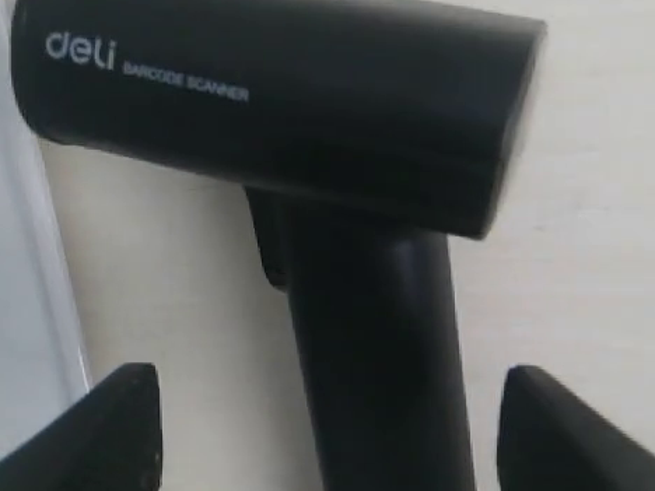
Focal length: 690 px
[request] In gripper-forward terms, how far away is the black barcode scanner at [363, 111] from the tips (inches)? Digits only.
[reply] 0.5
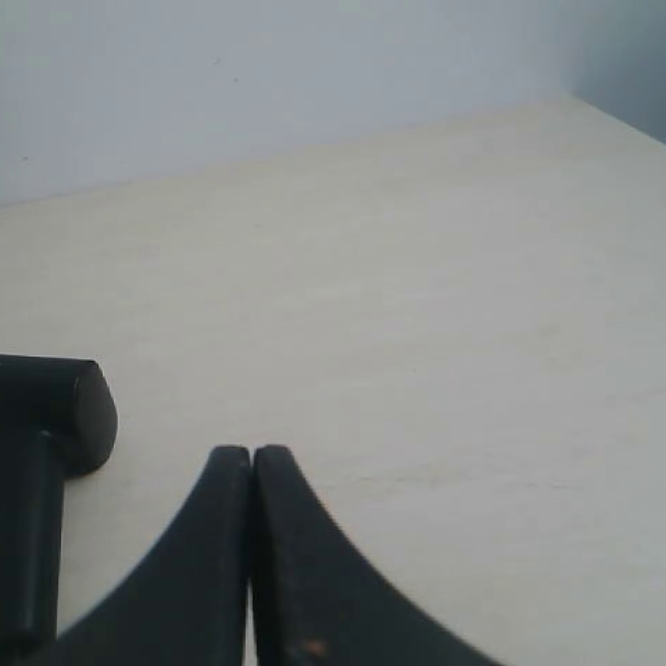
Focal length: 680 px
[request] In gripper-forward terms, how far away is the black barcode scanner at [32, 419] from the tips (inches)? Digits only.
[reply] 7.7
